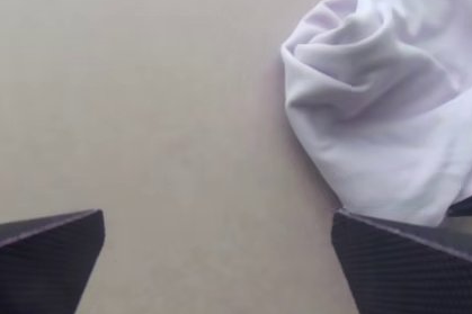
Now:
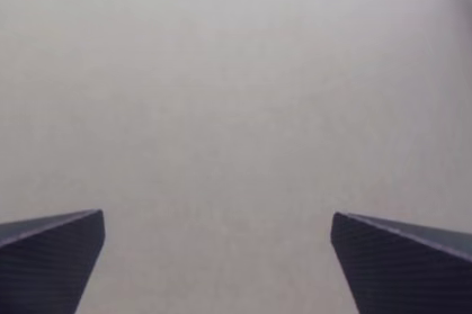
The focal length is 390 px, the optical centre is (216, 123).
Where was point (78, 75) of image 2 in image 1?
out of view
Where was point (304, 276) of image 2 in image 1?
out of view
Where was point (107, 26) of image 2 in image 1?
out of view
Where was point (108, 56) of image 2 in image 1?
out of view
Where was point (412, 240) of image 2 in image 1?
on the gripper
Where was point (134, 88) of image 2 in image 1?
out of view
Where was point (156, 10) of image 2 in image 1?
out of view
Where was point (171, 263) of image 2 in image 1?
out of view
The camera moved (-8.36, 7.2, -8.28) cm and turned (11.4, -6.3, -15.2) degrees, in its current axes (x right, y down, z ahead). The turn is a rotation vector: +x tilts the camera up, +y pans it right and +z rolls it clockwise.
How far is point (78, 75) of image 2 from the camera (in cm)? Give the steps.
In image 1: out of view, so can't triangulate
Depth by eye ≈ 25.0 cm
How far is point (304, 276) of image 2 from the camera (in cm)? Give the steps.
In image 1: out of view, so can't triangulate
Depth by eye ≈ 25.2 cm
